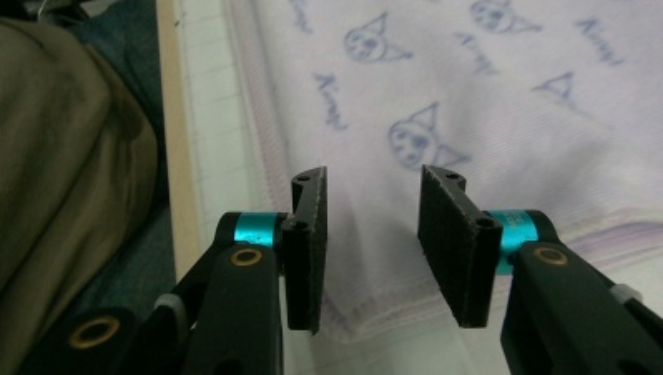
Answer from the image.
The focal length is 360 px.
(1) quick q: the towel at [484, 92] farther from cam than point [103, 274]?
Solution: no
